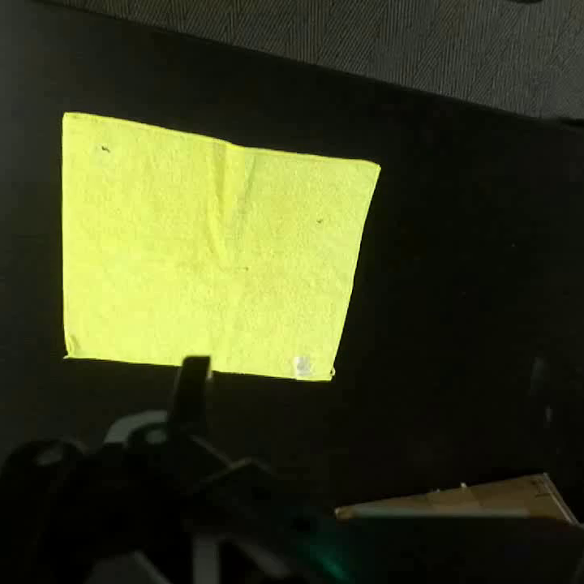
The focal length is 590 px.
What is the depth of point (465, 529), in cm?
9.2
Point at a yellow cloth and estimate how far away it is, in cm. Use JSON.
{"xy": [212, 225], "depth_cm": 72.0}
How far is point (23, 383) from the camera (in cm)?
82.2
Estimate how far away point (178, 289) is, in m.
0.762
